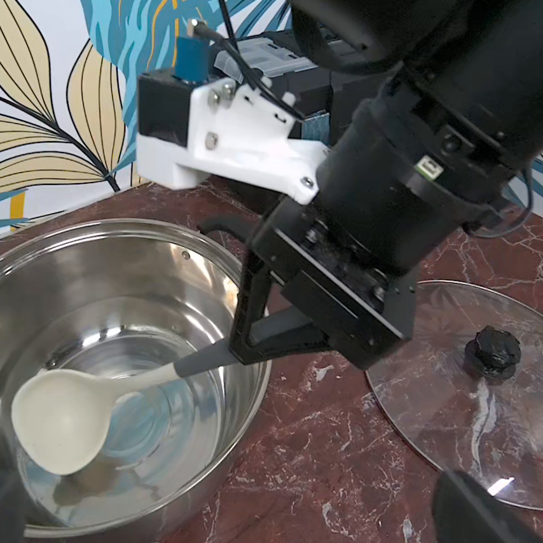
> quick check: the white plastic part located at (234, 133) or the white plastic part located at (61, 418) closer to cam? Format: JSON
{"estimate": "white plastic part located at (234, 133)"}
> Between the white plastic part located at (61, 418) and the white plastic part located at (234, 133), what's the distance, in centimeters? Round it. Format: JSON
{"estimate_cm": 27}
